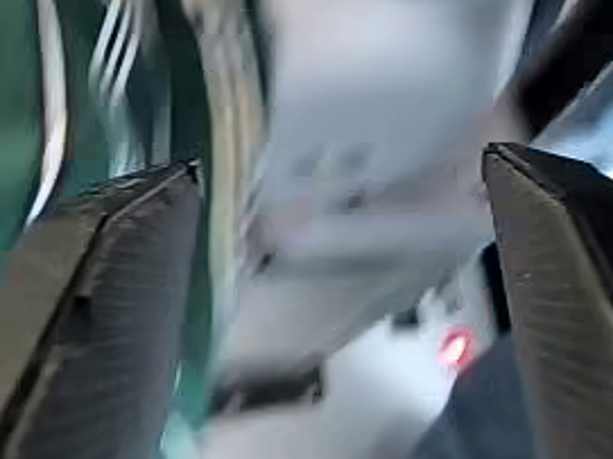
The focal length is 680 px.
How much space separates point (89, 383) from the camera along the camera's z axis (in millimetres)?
66

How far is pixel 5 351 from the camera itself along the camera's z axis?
0.06 meters

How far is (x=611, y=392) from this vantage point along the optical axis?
2.52 inches

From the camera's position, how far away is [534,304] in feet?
0.27

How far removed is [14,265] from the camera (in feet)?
0.23

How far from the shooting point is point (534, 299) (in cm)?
8.4
